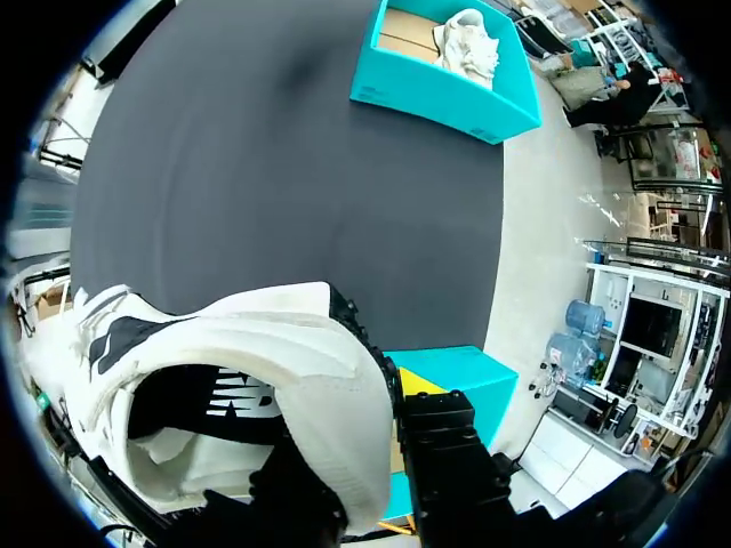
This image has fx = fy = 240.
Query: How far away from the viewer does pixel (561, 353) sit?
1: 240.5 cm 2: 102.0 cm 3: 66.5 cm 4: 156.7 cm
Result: 4
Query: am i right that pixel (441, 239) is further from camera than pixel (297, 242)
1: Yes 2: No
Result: 1
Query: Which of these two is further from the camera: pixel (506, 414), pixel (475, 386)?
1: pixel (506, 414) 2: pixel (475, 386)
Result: 1
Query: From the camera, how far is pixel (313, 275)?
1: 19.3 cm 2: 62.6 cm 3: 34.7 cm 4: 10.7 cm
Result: 3
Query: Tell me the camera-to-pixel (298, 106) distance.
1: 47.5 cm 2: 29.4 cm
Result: 2
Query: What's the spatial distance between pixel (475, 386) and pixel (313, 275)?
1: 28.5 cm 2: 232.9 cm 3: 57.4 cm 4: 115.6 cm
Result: 1
